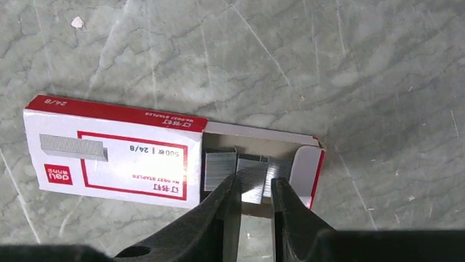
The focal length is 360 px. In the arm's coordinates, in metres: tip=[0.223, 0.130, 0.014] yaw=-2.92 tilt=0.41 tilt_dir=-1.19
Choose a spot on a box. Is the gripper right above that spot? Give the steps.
Box: at (112, 151)
Where the gripper would land: (256, 183)
Offset right in the picture ≈ -0.056 m
Offset up in the picture ≈ 0.017 m
Picture right, in the arm's axes = (cos(yaw), sin(yaw)) = (cos(-2.92), sin(-2.92)) = (-0.976, -0.220)
Picture up, in the arm's axes = (-sin(yaw), cos(yaw)) = (0.220, -0.976)
Move = offset right × picture right + offset up × picture up = -0.056 × (-0.976, -0.220) + 0.017 × (0.220, -0.976) = (0.058, -0.004) m
New position = tip + move = (0.223, 0.130) + (0.058, -0.004) = (0.281, 0.126) m
Length of the move = √(0.058² + (-0.004)²) = 0.058 m
Lined up (within 0.02 m)? 0.058 ≥ 0.02, so no
